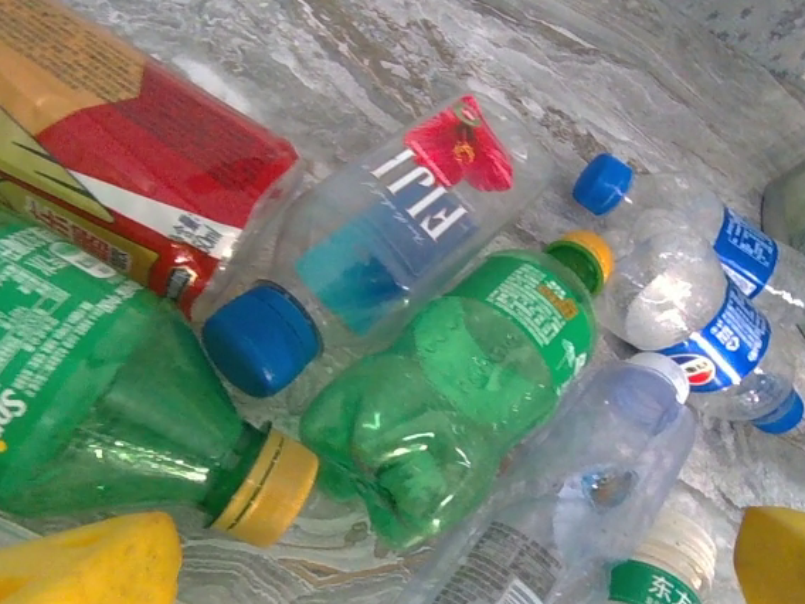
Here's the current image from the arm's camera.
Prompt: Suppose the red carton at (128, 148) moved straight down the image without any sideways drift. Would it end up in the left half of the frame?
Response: yes

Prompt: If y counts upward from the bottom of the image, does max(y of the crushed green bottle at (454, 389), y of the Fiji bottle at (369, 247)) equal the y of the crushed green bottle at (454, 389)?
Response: no

